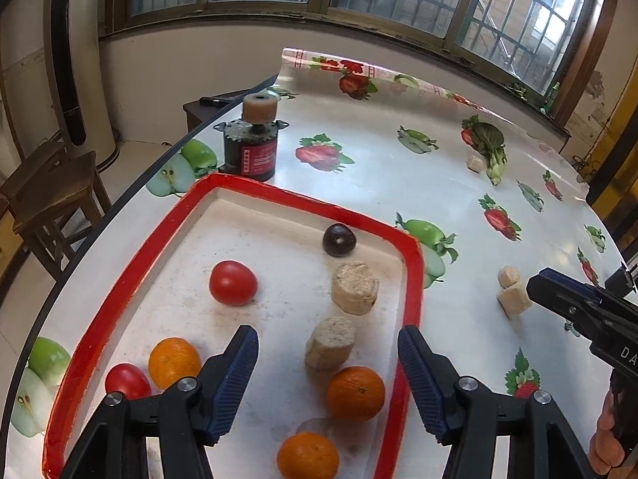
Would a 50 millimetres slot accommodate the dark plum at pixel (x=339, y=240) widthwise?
yes
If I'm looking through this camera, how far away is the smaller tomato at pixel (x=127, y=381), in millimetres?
I'd say 117 millimetres.
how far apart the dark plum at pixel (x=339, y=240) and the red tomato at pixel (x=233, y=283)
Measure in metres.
0.092 metres
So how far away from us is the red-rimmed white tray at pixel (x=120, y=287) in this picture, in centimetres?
The red-rimmed white tray at pixel (x=120, y=287) sits about 15.0 centimetres away.
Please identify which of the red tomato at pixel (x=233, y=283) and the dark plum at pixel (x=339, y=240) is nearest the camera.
It looks like the red tomato is nearer.
